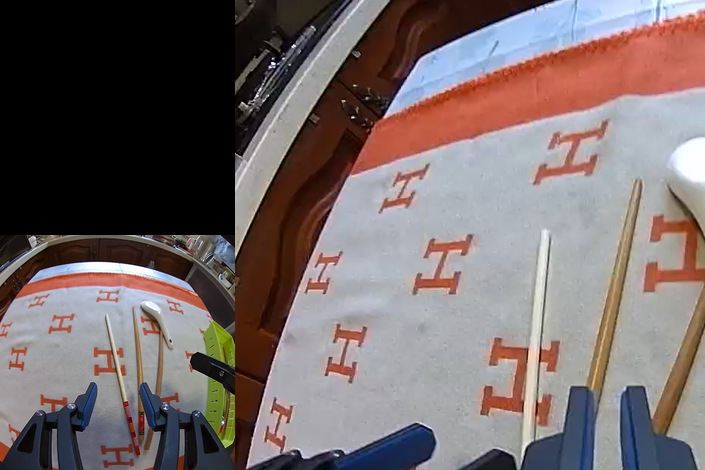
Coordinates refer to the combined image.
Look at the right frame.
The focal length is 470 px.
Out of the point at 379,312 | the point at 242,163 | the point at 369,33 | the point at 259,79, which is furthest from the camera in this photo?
the point at 259,79

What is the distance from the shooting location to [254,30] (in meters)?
0.689

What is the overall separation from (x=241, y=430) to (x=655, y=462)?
0.538 meters

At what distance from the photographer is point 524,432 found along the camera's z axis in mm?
210

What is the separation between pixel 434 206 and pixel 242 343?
31.4 cm

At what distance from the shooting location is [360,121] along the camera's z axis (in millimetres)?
673

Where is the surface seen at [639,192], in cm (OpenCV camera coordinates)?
(9.2, -2.4, 24.4)

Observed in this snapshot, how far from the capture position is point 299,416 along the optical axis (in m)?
0.359

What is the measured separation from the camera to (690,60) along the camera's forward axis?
27.6 centimetres

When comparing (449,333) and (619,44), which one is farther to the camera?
(619,44)

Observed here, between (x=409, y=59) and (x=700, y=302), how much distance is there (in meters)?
0.693

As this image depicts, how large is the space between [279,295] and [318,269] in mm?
136

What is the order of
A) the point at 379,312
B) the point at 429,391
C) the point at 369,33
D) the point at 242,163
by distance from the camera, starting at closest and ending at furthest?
1. the point at 429,391
2. the point at 379,312
3. the point at 242,163
4. the point at 369,33

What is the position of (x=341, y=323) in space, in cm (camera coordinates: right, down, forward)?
(-11.0, 7.0, 37.7)

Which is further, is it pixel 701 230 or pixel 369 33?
pixel 369 33

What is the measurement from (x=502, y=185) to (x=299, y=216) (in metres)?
0.357

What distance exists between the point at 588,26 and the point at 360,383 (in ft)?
1.151

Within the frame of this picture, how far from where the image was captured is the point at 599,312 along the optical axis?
223 mm

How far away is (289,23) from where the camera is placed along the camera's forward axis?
2.927 ft

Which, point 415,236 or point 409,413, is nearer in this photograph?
point 409,413

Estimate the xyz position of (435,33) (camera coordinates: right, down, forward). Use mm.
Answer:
(-81, -366, 806)

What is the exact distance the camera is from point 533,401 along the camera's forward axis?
0.716ft

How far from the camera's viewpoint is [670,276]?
207mm
